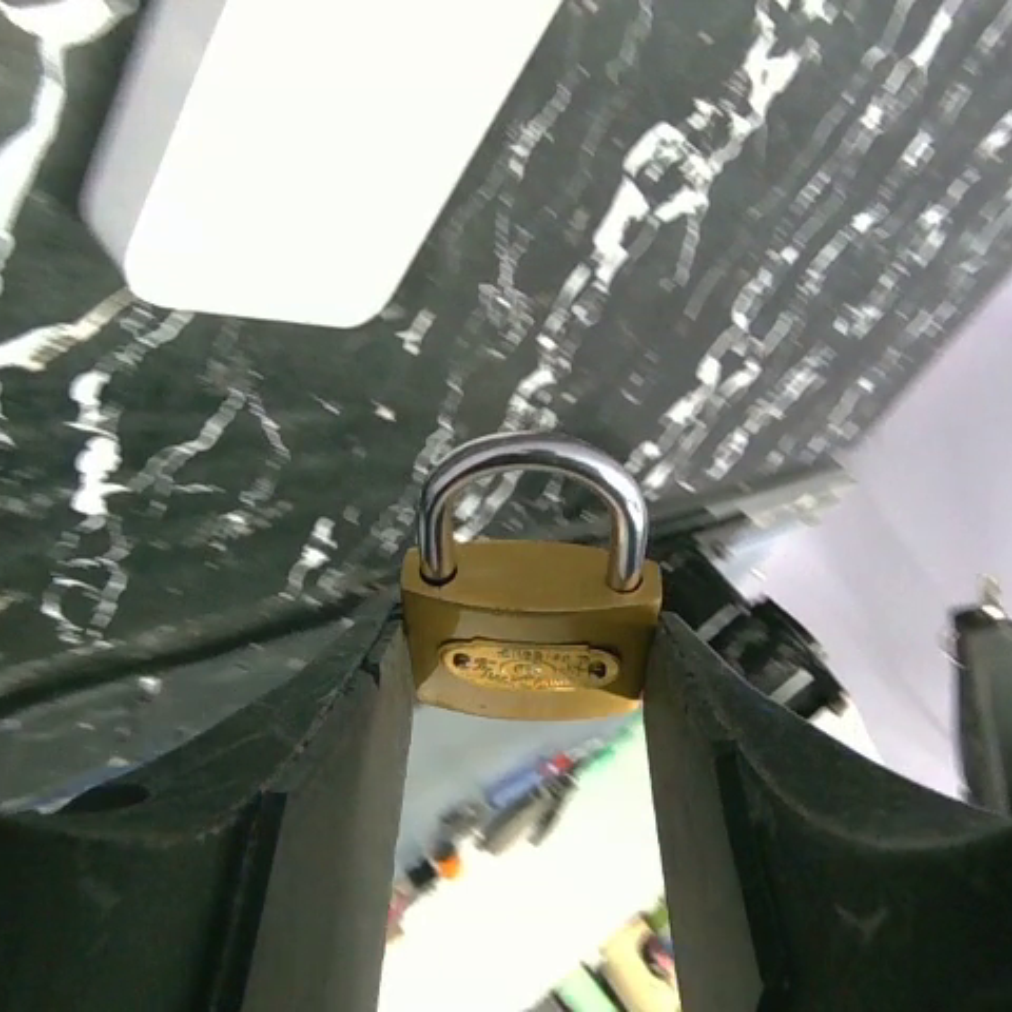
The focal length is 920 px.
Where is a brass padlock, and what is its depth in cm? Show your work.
Location: (528, 625)
Endpoints: (401, 576), (660, 576)
Apparent size = 660 - 401 = 259 px
Physical size ~ 3.7 cm
Distance = focal length * physical size / apparent size = 920 * 3.7 / 259 = 13.1 cm
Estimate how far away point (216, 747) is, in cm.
8.7
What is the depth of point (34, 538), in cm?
25.0
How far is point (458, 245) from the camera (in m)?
0.27
